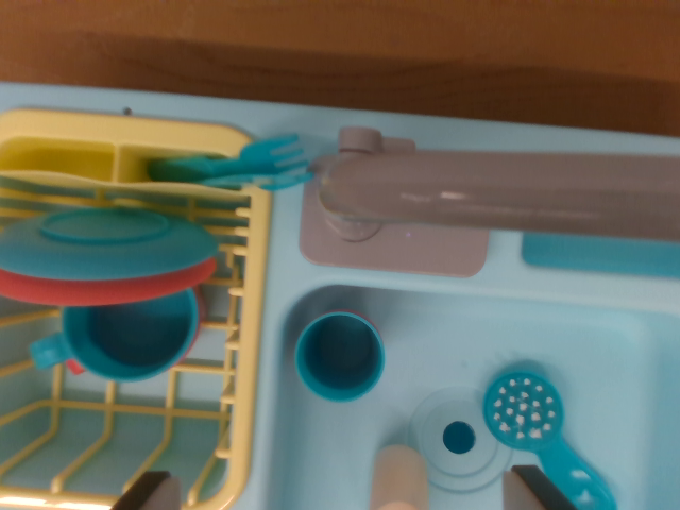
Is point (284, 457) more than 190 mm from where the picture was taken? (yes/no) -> yes
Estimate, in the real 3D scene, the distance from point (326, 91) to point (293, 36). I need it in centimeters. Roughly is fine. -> 4 cm
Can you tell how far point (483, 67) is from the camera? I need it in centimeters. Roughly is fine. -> 40 cm
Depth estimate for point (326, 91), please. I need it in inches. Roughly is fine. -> 16 in
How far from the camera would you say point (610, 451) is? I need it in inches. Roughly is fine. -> 14 in
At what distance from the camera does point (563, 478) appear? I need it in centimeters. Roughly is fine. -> 35 cm
